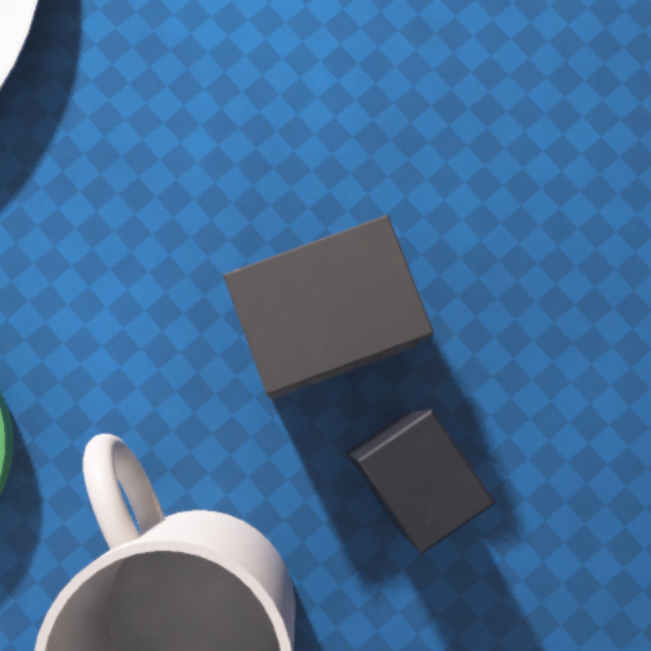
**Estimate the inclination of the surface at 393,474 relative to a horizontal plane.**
0 deg

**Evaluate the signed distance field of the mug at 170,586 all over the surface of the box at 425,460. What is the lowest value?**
2 in

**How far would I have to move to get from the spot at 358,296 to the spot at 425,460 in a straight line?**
3 in

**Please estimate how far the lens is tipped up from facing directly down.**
7 deg

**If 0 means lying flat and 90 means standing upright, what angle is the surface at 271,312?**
0 deg

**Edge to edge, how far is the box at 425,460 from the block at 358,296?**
1 in

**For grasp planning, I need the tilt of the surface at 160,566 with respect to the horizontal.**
0 deg

